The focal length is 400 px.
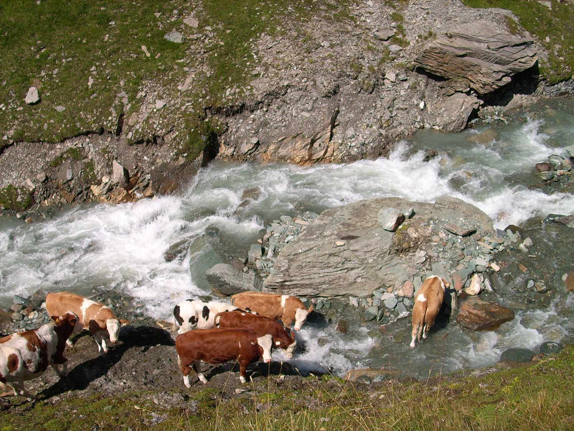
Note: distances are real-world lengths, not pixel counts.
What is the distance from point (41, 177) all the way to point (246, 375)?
1540 centimetres

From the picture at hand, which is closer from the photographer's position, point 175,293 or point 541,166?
point 175,293

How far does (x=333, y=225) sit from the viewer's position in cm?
1522

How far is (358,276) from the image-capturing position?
549 inches

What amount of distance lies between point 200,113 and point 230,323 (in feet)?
42.5

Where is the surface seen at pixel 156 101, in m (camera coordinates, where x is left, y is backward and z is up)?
(6.94, -21.16, 6.06)

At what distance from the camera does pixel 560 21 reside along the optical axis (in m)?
26.1

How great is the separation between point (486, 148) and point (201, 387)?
1802 cm

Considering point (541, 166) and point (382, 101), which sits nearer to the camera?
point (541, 166)

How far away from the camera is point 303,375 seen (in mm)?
11305

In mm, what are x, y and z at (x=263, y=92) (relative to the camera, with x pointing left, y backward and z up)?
(1270, -21422, 6658)

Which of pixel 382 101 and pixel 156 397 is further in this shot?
pixel 382 101

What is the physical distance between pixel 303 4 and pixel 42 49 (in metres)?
16.1

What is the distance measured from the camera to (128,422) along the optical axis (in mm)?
8492

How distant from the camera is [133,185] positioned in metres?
19.7

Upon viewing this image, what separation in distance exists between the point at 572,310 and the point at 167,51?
23.0 m

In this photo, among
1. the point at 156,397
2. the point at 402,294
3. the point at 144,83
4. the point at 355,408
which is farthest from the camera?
the point at 144,83

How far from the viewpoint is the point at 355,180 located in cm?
1930

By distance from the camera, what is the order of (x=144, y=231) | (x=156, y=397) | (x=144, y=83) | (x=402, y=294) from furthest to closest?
(x=144, y=83) → (x=144, y=231) → (x=402, y=294) → (x=156, y=397)

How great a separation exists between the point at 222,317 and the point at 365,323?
4.76m

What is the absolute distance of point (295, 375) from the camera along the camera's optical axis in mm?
11086

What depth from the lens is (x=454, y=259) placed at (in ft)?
46.0

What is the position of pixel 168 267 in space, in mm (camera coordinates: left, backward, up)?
(4792, -15977, -2074)
